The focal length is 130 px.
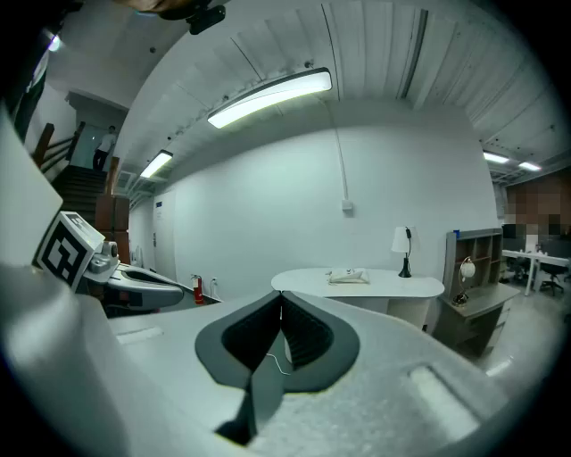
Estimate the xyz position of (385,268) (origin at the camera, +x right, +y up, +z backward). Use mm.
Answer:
(903, -370, -1000)

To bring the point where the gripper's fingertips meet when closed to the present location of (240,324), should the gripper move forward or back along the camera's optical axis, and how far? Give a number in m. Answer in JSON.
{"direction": "back", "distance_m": 0.047}

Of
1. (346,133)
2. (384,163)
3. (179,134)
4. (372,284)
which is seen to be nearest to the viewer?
(372,284)

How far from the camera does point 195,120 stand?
130.4cm

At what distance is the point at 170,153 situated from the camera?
148.3 centimetres

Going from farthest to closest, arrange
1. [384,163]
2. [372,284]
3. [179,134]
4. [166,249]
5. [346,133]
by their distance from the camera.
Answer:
[166,249] > [179,134] > [346,133] > [384,163] > [372,284]

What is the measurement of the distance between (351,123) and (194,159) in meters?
2.589

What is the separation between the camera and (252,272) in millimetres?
1523

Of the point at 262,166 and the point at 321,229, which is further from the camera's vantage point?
the point at 262,166

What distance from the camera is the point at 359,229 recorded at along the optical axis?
1104 millimetres

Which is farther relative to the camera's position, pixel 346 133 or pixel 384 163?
pixel 346 133

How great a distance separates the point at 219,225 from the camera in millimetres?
1734

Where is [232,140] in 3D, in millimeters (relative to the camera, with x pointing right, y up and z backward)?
(-759, 1265, -1711)

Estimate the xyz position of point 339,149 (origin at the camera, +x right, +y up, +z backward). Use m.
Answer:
(0.549, 0.764, -1.172)

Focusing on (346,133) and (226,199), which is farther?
(226,199)

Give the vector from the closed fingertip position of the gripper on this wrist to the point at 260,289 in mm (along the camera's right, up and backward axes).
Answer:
(-275, -688, -1374)

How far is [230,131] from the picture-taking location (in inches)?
66.25

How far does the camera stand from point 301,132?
1.323 metres

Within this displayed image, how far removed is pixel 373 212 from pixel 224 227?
1.712m

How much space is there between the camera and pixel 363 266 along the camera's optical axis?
1.081 m

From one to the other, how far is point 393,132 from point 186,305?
3535 millimetres

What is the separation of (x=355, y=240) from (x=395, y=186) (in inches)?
24.22

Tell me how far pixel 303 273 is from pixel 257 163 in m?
1.328

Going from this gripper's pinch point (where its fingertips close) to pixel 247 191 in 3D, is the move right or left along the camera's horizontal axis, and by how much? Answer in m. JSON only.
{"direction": "left", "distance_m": 0.435}

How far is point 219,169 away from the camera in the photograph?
70.27 inches

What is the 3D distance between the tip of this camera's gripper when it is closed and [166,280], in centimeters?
18.7

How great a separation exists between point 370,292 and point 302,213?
0.892 metres
